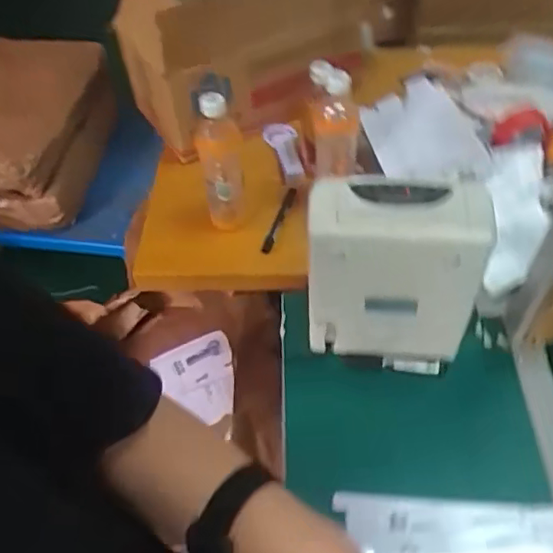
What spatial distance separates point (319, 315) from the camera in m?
0.705

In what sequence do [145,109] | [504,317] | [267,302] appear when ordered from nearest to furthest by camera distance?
[504,317]
[145,109]
[267,302]

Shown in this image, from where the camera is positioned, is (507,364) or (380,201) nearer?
(380,201)

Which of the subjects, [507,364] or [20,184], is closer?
[507,364]

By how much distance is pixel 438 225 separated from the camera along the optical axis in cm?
58.8

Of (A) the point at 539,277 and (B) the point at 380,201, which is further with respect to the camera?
(A) the point at 539,277

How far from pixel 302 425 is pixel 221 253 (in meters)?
0.301

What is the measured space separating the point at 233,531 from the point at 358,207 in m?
0.359

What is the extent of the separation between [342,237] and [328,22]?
651mm

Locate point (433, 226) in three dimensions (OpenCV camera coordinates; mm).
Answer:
(158, -51, 588)

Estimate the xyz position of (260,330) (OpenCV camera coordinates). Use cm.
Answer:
(-3.8, 13.2, 142.4)

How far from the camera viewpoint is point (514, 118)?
80.9 cm

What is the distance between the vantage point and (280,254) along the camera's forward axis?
867 mm

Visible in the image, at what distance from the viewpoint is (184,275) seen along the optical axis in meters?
0.888

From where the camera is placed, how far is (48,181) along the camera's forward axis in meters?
2.020

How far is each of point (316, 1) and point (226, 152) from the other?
402 millimetres

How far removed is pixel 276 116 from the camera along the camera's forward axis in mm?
1075

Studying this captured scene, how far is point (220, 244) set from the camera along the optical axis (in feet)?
3.050

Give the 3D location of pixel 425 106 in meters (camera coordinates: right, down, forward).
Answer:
(0.229, -0.261, 0.897)

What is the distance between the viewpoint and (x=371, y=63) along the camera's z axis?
117.3cm

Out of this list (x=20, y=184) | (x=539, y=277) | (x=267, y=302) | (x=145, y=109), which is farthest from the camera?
(x=20, y=184)

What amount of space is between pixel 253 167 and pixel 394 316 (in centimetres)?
46.9

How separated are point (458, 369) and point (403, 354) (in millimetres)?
73
